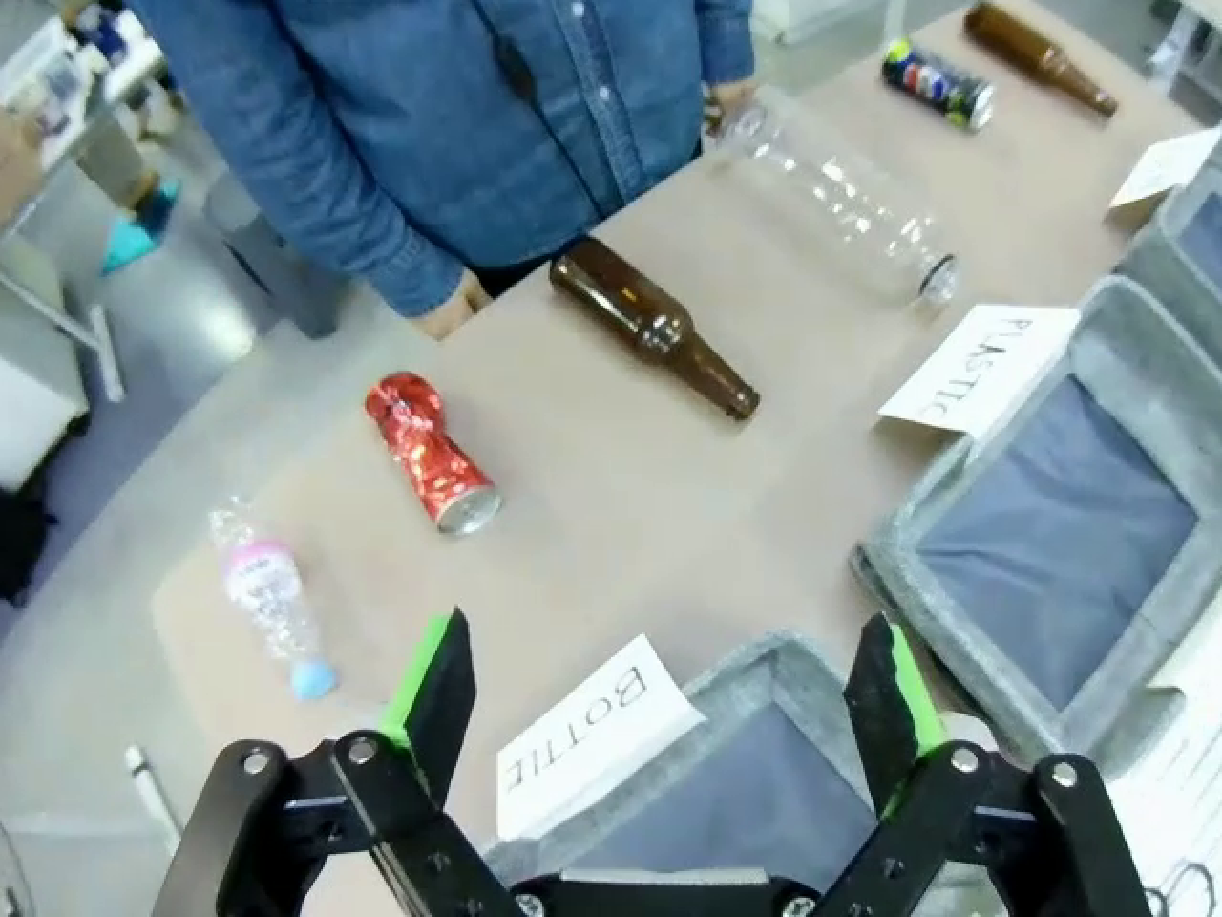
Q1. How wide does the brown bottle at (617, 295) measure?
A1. 4.7 cm

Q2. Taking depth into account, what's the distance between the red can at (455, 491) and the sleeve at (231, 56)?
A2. 35.0 cm

